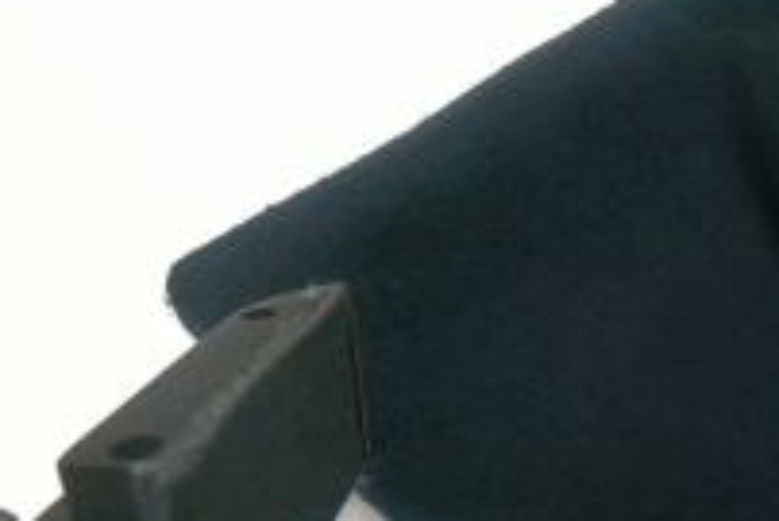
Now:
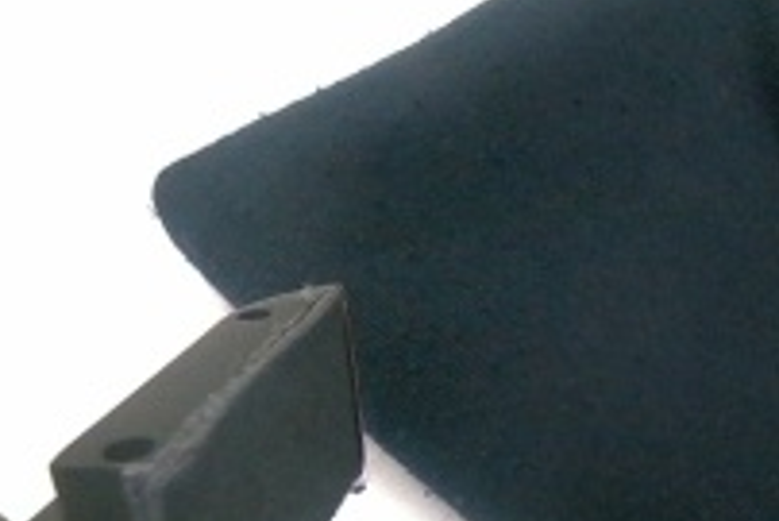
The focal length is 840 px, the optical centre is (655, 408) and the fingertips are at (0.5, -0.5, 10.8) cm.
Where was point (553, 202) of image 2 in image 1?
[546, 279]
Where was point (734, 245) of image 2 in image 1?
[720, 315]
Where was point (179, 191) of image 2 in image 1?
[191, 281]
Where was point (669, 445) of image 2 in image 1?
[661, 517]
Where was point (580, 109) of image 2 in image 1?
[569, 188]
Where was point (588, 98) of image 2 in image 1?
[576, 176]
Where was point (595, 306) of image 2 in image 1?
[589, 380]
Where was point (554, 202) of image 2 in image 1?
[547, 279]
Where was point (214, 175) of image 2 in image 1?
[224, 265]
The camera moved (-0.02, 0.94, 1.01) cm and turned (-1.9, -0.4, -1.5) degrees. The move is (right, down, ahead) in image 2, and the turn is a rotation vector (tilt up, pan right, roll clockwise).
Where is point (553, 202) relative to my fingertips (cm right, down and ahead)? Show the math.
In image 1: (546, 279)
Lens distortion: small
Corrected for the turn = (546, 279) rotated by (1.9, 0.4, 1.5) degrees = (555, 248)
Parallax in y = 248 − 202 = 46 px
Pixels from centre = 248 − 408 = -160 px
Depth = (focal length × move down − pixels from centre × move ahead) ÷ parallax = (840 × 0.94 − (-160) × 1.01) ÷ 46 = (789.6 − (-161.6)) ÷ 46 = 951.2 ÷ 46 = 20.7 cm
Right of the camera = (x − centre x) × depth ÷ focal length = (553 − 655) × 20.7 ÷ 840 = -2.5 cm
Down from the camera = (y − centre y) × depth ÷ focal length = (202 − 408) × 20.7 ÷ 840 = -5.1 cm
From the fingertips = (right, down, depth) − fingertips = (-2.5, -5.1, 20.7) − (0.5, -0.5, 10.8) = (-3.0, -4.6, 9.9) cm
If I closed now, would that point be between the fingertips? no
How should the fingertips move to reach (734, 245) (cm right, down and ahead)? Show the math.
In image 1: (720, 315)
Lens distortion: small
Corrected for the turn = (720, 315) rotated by (1.9, 0.4, 1.5) degrees = (729, 288)
Parallax in y = 288 − 245 = 43 px
Pixels from centre = 288 − 408 = -120 px
Depth = (focal length × move down − pixels from centre × move ahead) ÷ parallax = (840 × 0.94 − (-120) × 1.01) ÷ 43 = (789.6 − (-121.2)) ÷ 43 = 910.8 ÷ 43 = 21.2 cm
Right of the camera = (x − centre x) × depth ÷ focal length = (734 − 655) × 21.2 ÷ 840 = 2.0 cm
Down from the camera = (y − centre y) × depth ÷ focal length = (245 − 408) × 21.2 ÷ 840 = -4.1 cm
From the fingertips = (right, down, depth) − fingertips = (2.0, -4.1, 21.2) − (0.5, -0.5, 10.8) = (1.5, -3.6, 10.4) cm
If I closed now, would that point be between the fingertips? no
